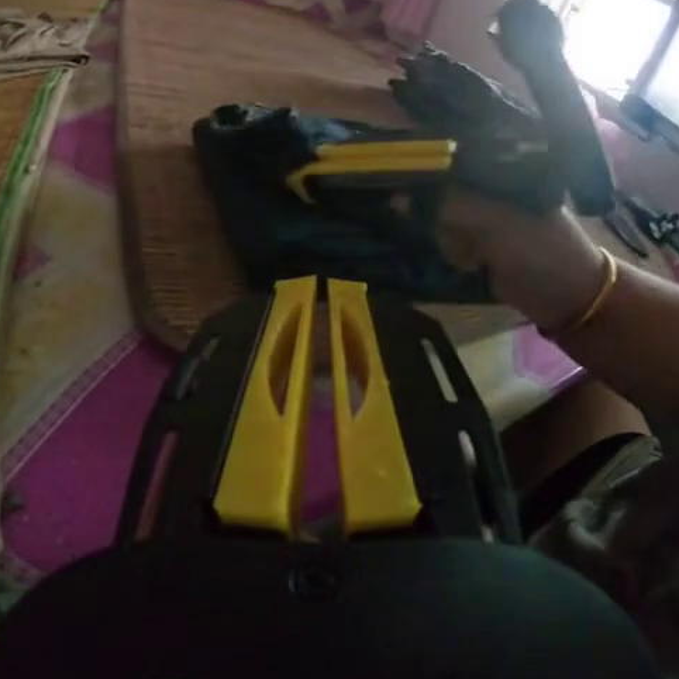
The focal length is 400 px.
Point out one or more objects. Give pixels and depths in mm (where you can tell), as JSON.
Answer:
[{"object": "pink sheet", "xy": [111, 447], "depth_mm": 211}, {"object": "gold bangle", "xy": [613, 278]}, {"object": "jeans", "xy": [309, 223]}, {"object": "woven mat", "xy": [175, 68], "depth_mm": 558}]

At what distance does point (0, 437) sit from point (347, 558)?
0.236 m

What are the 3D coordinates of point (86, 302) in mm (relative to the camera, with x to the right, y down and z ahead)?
(-187, -22, 259)

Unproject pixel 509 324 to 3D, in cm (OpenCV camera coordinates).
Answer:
(17.4, -1.1, 38.8)

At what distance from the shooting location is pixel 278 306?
109 mm

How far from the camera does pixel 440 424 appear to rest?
0.080 m

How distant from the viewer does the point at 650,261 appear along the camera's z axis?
0.830 metres

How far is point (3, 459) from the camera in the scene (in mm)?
175

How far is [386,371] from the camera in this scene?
0.299 ft

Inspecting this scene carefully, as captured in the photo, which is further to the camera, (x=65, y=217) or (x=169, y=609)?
(x=65, y=217)

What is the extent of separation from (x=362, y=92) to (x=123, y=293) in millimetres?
802

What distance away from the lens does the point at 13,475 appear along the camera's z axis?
0.174 m

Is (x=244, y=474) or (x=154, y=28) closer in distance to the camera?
(x=244, y=474)

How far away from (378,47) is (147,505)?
1.865m

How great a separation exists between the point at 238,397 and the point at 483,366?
0.985 ft

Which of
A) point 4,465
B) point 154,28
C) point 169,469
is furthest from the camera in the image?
point 154,28

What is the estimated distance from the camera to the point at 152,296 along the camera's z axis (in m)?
0.270

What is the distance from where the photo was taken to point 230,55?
2.295ft
